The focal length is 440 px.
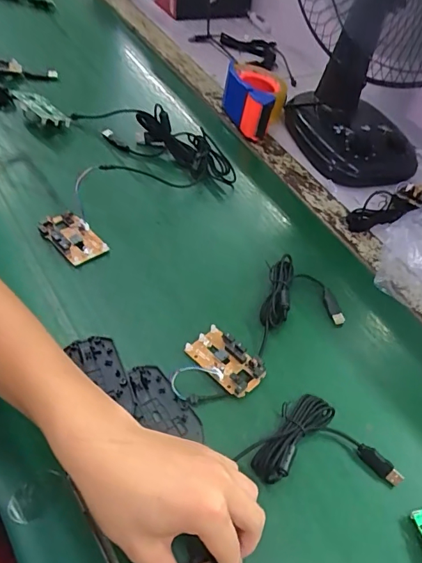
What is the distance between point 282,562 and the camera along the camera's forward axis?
0.340 meters

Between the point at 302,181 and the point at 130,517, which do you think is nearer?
the point at 130,517

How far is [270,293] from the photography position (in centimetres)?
51.0

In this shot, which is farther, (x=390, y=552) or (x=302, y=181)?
(x=302, y=181)

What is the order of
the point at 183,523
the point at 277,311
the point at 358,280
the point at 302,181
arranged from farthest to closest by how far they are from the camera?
the point at 302,181
the point at 358,280
the point at 277,311
the point at 183,523

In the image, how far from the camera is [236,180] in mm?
677

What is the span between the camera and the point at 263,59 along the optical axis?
3.194ft

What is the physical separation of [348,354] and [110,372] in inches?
9.90

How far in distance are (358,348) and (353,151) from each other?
0.343 meters

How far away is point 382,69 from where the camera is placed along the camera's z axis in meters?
0.603

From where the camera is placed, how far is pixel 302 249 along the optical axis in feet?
1.901

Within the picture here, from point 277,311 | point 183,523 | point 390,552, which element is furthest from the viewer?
point 277,311

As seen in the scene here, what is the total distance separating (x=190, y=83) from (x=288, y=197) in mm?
376

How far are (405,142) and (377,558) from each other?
0.632m

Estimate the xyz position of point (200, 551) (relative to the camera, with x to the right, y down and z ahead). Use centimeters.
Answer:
(-0.7, 20.9, 32.6)

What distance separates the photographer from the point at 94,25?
96.9 cm

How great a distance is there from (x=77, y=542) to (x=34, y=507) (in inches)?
1.78

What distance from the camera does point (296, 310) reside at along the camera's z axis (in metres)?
0.513

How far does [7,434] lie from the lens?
15.09 inches

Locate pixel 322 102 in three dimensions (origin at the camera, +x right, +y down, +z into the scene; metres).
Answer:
(0.189, -0.293, 0.745)

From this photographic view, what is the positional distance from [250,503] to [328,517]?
97mm

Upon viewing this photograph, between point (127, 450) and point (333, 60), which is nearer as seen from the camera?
point (127, 450)

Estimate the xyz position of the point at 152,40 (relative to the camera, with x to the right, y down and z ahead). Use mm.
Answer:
(-114, -507, 1022)
